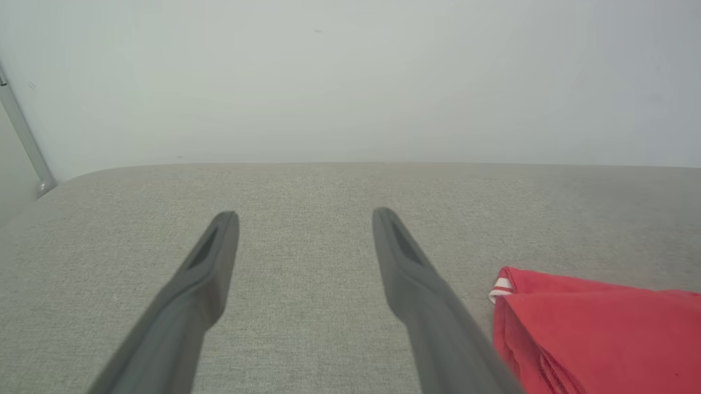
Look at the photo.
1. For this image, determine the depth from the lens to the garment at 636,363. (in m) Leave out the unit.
0.212
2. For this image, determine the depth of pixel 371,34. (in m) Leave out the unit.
0.565
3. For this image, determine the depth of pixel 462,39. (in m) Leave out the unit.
0.581
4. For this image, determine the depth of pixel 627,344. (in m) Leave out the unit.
0.222
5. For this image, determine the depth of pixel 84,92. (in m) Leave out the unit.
0.574
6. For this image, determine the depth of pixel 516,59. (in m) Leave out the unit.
0.608
